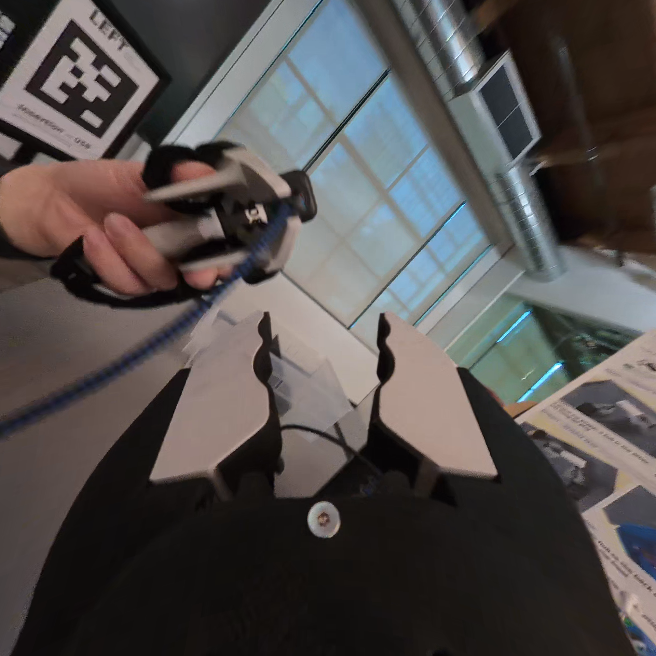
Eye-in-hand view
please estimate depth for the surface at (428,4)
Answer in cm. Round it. 179
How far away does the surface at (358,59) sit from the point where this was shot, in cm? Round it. 243
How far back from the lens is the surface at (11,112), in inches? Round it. 20
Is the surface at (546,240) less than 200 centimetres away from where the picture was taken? no
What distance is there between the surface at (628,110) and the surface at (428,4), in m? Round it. 1.70
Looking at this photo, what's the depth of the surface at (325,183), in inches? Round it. 108
